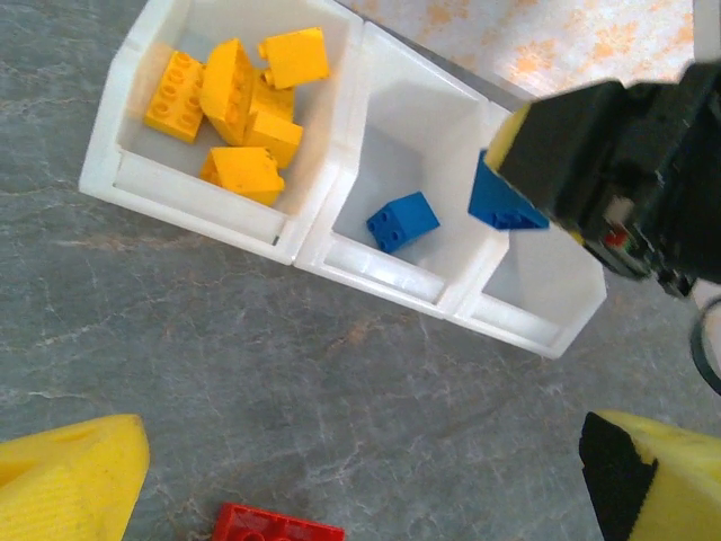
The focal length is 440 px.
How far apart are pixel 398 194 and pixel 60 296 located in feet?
0.837

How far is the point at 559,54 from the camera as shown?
551 mm

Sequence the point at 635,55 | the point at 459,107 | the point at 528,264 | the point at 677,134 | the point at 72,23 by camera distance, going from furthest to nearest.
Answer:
the point at 635,55 → the point at 528,264 → the point at 459,107 → the point at 72,23 → the point at 677,134

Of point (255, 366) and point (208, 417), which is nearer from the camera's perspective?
point (208, 417)

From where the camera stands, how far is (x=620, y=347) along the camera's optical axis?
47.6 centimetres

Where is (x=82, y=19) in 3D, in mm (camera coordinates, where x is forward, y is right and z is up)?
(290, -180, 167)

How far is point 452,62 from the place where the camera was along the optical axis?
1.703ft

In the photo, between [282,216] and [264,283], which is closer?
[282,216]

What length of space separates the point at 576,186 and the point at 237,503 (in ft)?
0.744

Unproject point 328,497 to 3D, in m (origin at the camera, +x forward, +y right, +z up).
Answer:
(0.259, -0.016, -0.133)

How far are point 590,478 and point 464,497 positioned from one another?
24.6 cm

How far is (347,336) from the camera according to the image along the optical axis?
30.6 centimetres

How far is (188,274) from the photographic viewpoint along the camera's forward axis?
0.265 meters

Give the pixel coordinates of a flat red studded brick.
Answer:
(276, 528)

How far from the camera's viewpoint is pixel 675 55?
1.843 ft

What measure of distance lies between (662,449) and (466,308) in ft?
0.812

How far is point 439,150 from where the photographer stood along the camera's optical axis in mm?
389

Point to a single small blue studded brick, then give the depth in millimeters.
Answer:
(402, 221), 324 millimeters

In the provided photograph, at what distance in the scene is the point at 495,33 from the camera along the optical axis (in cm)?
52.0
